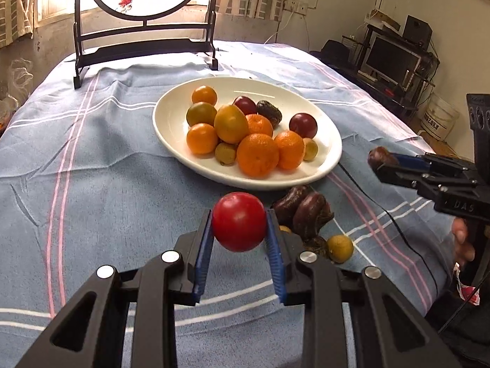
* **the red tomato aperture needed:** 2.8 centimeters
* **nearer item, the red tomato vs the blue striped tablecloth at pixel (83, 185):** the red tomato
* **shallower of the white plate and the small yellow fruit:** the small yellow fruit
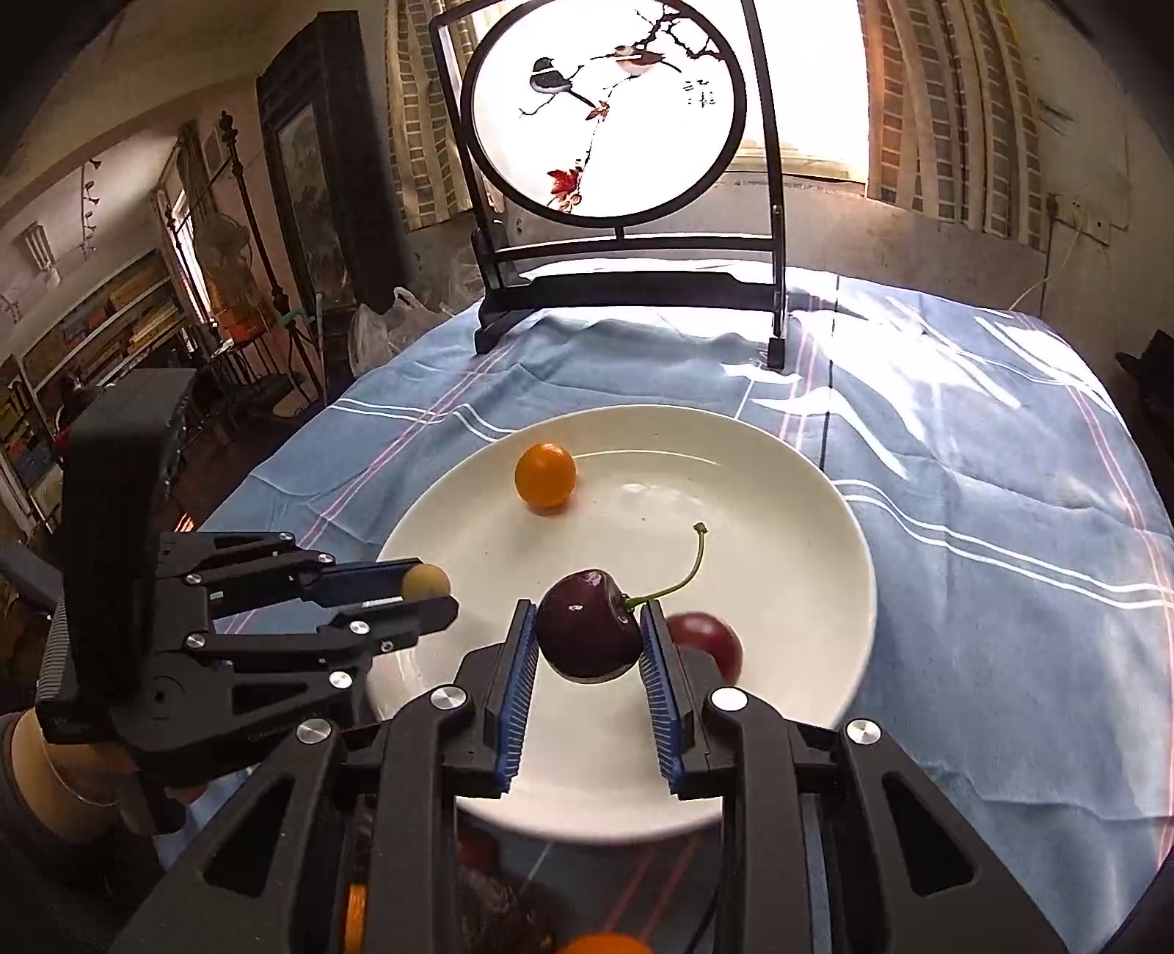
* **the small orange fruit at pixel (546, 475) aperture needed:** 3.6 centimeters
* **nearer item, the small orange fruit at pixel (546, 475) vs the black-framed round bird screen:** the small orange fruit
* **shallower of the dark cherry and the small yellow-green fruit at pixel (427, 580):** the dark cherry
